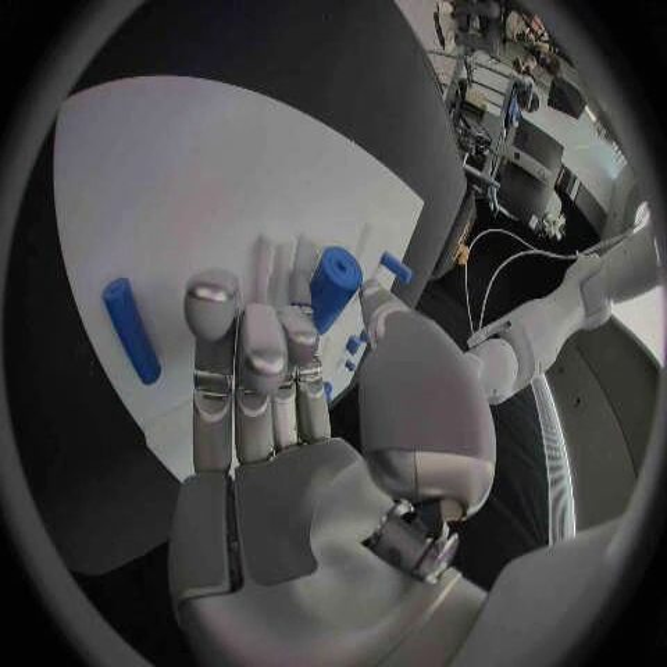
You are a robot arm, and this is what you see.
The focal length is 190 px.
Say the depth of the short blue cylinder located at (334, 282). (Unit: cm) Answer in a sentence. The short blue cylinder located at (334, 282) has a depth from the camera of 12 cm.
Which is closest to the camera between the board located at (181, 182) and the surface at (177, 443)? Answer in a sentence. Of the board located at (181, 182) and the surface at (177, 443), the camera is closer to the board located at (181, 182).
What distance is there between the surface at (177, 443) and the board located at (181, 182), in cm? Answer in a sentence. The vector from the surface at (177, 443) to the board located at (181, 182) has a length of 18 cm.
Work out how far the surface at (384, 280) is from the short blue cylinder located at (334, 282). (Unit: cm) Answer in a sentence. From the surface at (384, 280) to the short blue cylinder located at (334, 282) it is 18 cm.
Find the depth of the surface at (405, 220). (Unit: cm) Answer in a sentence. The estimated depth of the surface at (405, 220) from the camera is 23 cm.
What's the distance to the surface at (220, 231) from the camera position, in cm? Answer in a sentence. Relative to the camera, the surface at (220, 231) sits at a depth of 9 cm.
